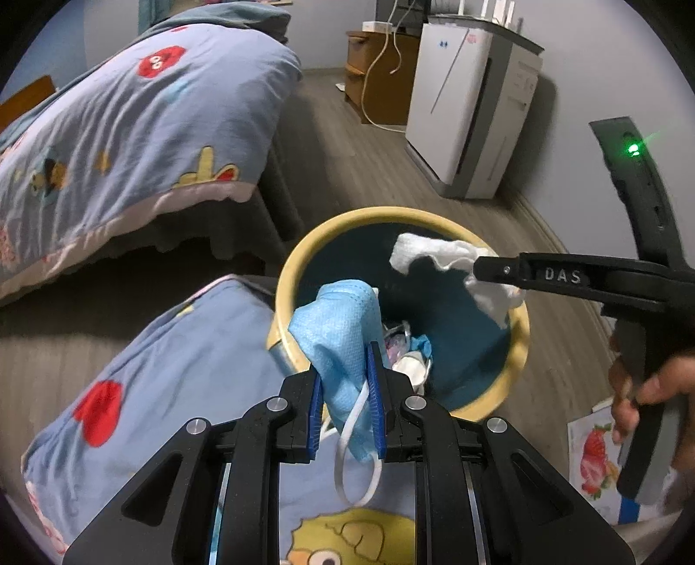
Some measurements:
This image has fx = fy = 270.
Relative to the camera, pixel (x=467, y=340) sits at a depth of 344 millimeters.
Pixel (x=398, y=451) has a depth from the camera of 63 millimeters.
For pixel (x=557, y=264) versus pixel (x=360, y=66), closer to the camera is pixel (x=557, y=264).
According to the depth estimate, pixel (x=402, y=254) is 207 millimeters from the camera.
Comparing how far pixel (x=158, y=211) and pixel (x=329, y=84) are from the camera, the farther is pixel (x=329, y=84).
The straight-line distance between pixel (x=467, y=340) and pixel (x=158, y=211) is 439 millimeters.
